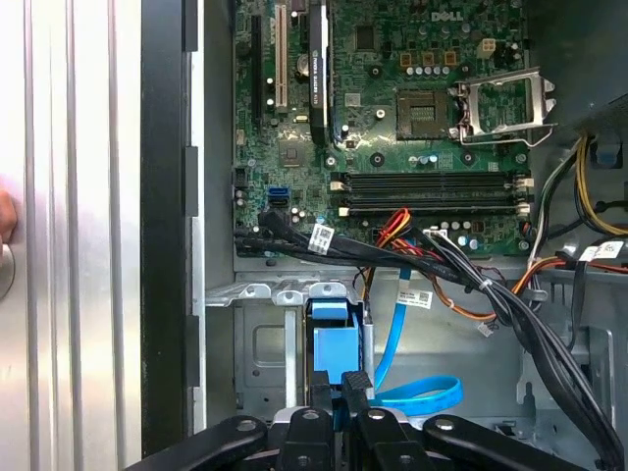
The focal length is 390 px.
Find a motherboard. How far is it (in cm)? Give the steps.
Location: (349, 110)
Edge pixels: (235, 128), (506, 128)
Apparent size = 506 - 235 = 271 px
Real size ≈ 22.0 cm
Distance = focal length · real size / apparent size = 390 · 22.0 / 271 = 31.7 cm
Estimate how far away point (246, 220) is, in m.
0.326
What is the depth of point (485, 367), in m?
0.333
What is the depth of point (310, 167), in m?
0.326
